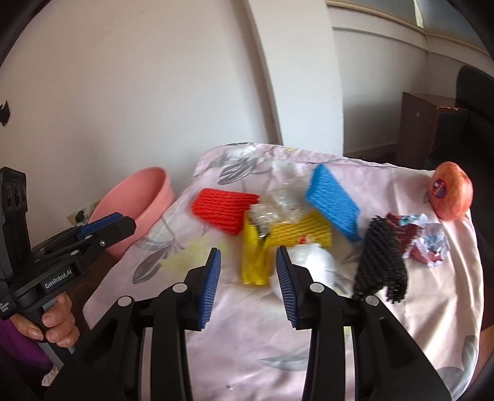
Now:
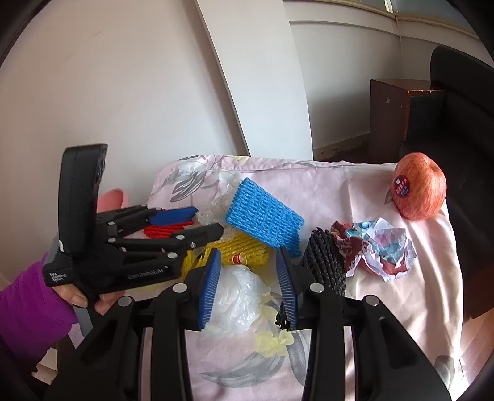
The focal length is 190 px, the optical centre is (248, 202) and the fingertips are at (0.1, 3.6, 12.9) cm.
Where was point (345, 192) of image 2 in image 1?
[391, 190]
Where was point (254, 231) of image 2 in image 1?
[329, 212]
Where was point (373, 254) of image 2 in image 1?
[423, 240]
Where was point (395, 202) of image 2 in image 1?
[431, 203]
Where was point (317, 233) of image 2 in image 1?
[378, 220]
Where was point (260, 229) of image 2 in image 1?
[332, 211]
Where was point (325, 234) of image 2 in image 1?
[385, 221]
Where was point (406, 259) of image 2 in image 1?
[441, 251]
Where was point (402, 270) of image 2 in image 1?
[439, 259]
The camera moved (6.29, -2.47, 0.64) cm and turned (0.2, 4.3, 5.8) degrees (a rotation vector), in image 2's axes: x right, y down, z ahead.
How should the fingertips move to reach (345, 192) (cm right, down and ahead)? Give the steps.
Match in image 1: (391, 190)
Lens distortion: too large to triangulate
Depth by eye ≈ 23.2 cm
Right of the camera ≈ 13.1 cm
Down from the camera ≈ -1.3 cm
Offset = (right, down, depth) − fingertips = (13.1, -1.3, 23.2) − (0.1, 3.6, 12.9) = (13.0, -4.9, 10.3) cm
Between the fingers? no
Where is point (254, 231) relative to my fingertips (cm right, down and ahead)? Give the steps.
Match in image 1: (329, 212)
Lens distortion: too large to triangulate
Depth by eye ≈ 18.1 cm
Right of the camera = (x − centre x) × depth ÷ focal length = (254 − 248) × 18.1 ÷ 190 = 0.6 cm
Down from the camera = (y − centre y) × depth ÷ focal length = (231 − 202) × 18.1 ÷ 190 = 2.8 cm
Offset = (right, down, depth) − fingertips = (0.6, 2.8, 18.1) − (0.1, 3.6, 12.9) = (0.5, -0.8, 5.2) cm
Between the fingers? no
